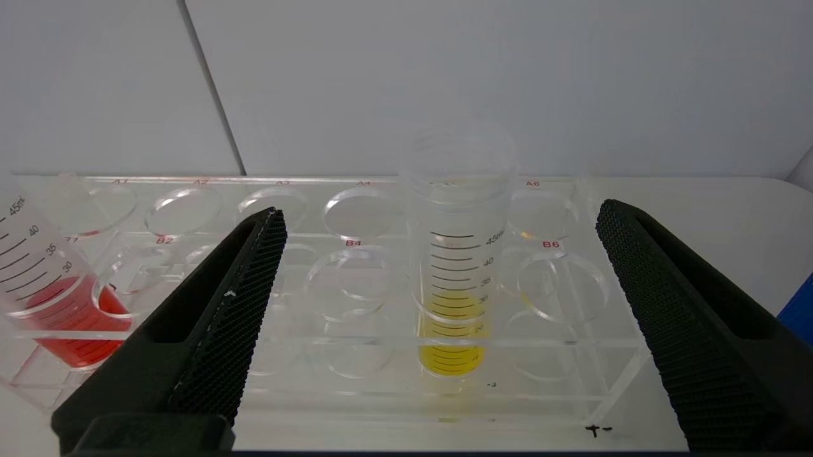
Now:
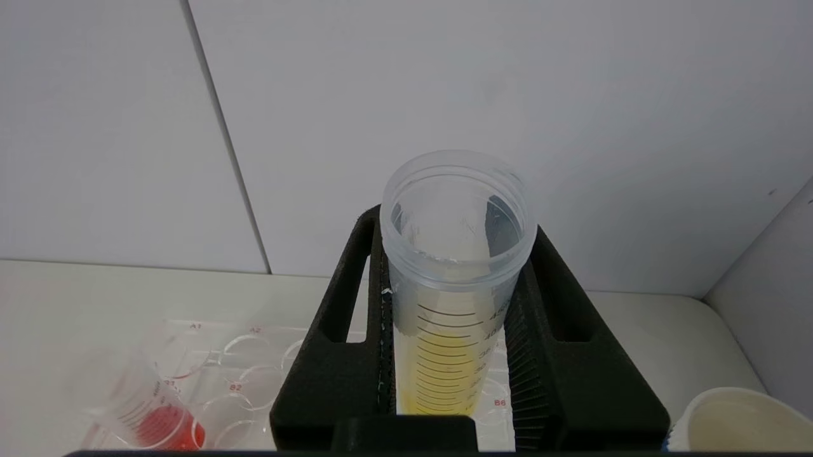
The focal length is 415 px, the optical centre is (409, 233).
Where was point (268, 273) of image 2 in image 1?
[241, 174]
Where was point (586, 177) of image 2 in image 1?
out of view
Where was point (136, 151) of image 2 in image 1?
out of view
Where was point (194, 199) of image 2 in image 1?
[134, 58]
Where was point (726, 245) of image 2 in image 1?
out of view
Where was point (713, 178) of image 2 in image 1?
out of view
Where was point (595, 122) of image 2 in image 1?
out of view
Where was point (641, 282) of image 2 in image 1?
[708, 158]
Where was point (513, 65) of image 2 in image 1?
out of view
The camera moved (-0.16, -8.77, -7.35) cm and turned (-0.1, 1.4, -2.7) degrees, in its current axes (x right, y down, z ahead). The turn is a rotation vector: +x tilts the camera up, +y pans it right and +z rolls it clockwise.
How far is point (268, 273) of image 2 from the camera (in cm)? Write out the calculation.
Same point in image 1: (241, 174)
Lens distortion: small
Corrected for the turn = (241, 174) rotated by (0.1, -1.4, 2.7) degrees = (232, 164)
Shift in y = 164 − 273 = -109 px
Pixels from centre = 164 − 233 = -69 px
Depth = (focal length × move down − pixels from centre × move ahead) / shift = (415 × (-8.77) − (-69) × (-7.35)) / (-109) = (-3639.55 − 507.15) / (-109) = -4146.7 / (-109) = 38.0 cm
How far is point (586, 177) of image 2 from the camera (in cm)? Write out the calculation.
Same point in image 1: out of view, so can't triangulate
Depth by eye ≈ 28.7 cm
